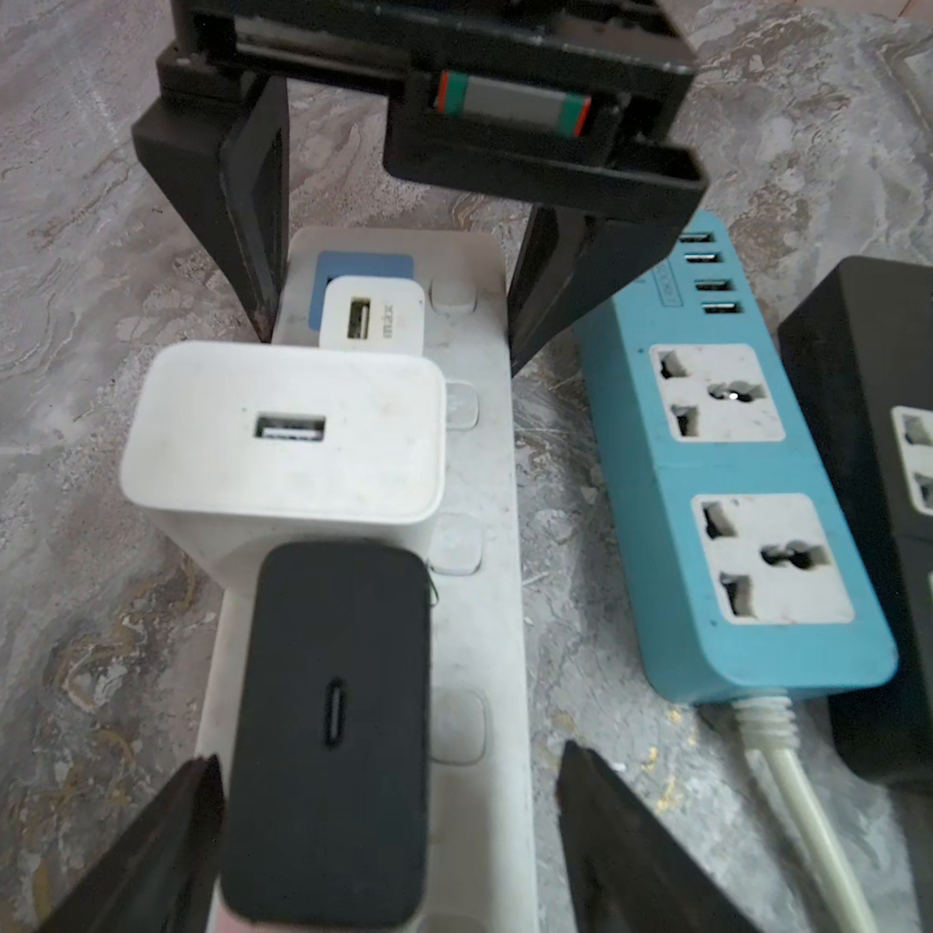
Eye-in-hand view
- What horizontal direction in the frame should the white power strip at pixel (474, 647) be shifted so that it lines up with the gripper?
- left
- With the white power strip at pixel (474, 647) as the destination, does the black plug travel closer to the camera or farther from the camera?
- farther
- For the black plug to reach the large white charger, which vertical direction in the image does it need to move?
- up
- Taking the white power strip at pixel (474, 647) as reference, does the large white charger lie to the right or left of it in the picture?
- left
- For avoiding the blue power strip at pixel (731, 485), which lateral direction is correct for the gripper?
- left
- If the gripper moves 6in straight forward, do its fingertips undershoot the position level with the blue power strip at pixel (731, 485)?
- no
